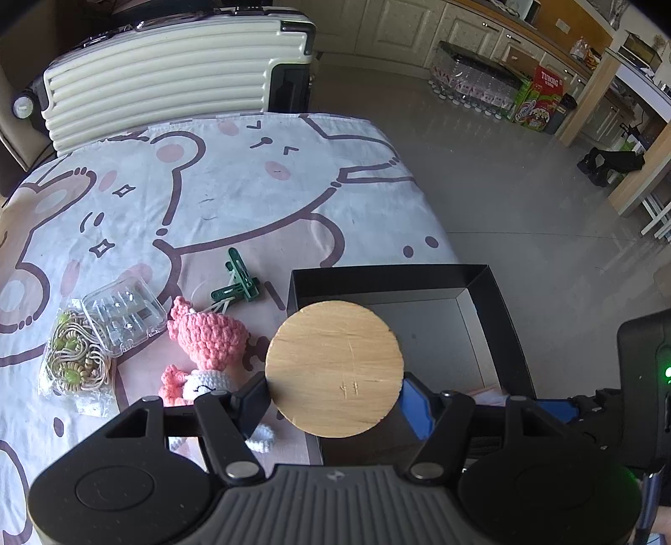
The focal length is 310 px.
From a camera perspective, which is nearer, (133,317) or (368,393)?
(368,393)

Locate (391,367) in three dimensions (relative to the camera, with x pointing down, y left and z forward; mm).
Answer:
(31, -23, 124)

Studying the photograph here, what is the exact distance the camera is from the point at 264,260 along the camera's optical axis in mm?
287

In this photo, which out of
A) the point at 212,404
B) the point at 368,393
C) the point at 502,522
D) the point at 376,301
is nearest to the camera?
the point at 502,522

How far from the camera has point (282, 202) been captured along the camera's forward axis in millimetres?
318

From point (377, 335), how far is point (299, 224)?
20.8 cm

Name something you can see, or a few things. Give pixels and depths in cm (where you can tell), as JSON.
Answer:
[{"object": "clear plastic case", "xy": [124, 312]}, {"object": "cream suitcase", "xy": [168, 71]}, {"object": "green clip", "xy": [237, 281], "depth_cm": 26.8}, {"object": "round wooden disc", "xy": [334, 368], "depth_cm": 12.5}, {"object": "cartoon-print sheet", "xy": [210, 185], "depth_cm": 31.3}, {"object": "black box", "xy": [390, 275]}]

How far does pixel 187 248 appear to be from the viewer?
0.28 m

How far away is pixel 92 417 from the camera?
0.19 meters

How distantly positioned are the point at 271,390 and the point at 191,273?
0.19 m

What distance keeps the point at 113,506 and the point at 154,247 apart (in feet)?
0.94

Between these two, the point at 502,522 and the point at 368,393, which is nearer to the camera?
the point at 502,522

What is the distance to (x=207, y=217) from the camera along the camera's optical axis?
0.972ft

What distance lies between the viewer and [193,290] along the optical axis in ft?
0.85

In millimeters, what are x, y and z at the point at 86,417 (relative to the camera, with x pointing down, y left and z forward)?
(111, 217, 191)

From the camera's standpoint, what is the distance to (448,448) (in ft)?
0.21

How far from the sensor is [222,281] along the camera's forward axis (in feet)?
0.89

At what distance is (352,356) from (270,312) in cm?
15.6
